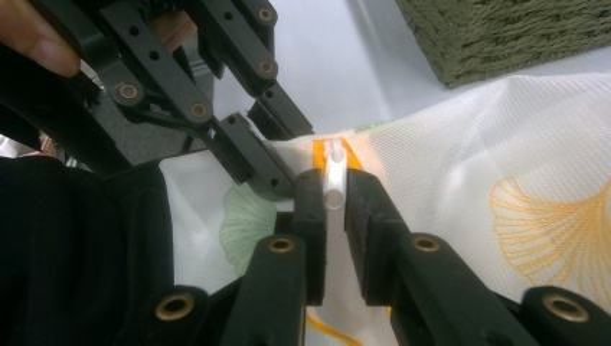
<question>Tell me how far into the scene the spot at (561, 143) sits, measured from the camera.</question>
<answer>10.1 centimetres</answer>
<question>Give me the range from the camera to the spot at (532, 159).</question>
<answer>10.4 centimetres</answer>
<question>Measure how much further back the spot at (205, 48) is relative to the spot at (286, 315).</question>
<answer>9.2 centimetres</answer>
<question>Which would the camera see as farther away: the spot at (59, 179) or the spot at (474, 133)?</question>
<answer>the spot at (59, 179)</answer>
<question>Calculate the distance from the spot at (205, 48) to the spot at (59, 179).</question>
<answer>22.9 centimetres</answer>
